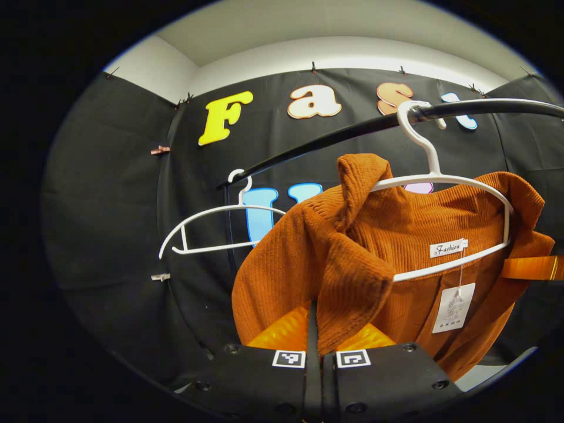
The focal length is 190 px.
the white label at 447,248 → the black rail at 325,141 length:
21.2 centimetres.
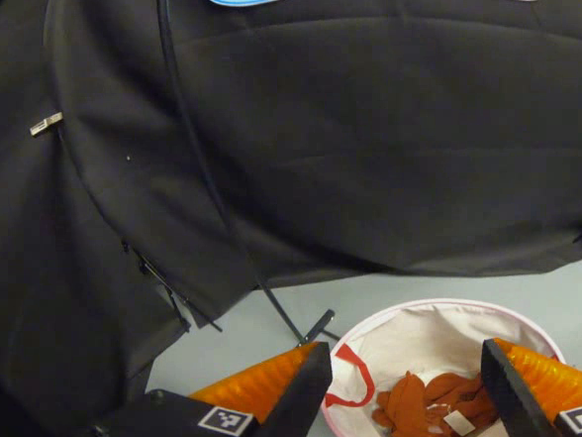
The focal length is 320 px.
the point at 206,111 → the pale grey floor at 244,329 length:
101.9 centimetres.
